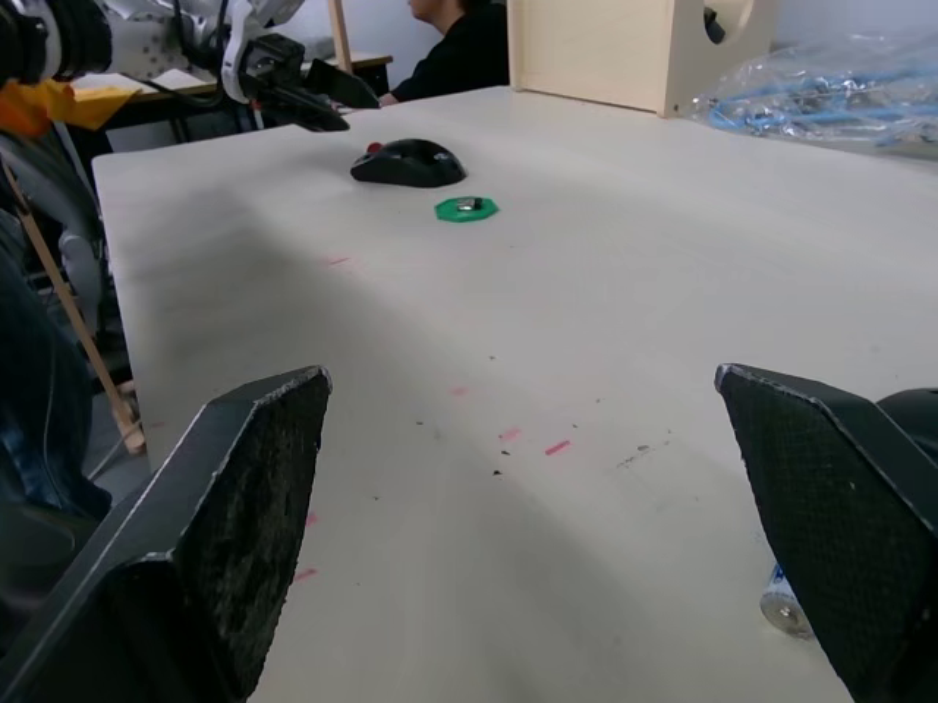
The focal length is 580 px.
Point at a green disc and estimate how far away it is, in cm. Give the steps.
Pixel: (471, 208)
Edge pixels: (436, 209), (497, 209)
Apparent size = 497 - 436 = 61 px
Actual size: about 4.8 cm
Distance from the camera = focal length * actual size / apparent size = 580 * 4.8 / 61 = 45.6 cm
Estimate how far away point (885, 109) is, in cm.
51.4
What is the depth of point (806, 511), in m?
0.076
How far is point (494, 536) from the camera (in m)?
0.186
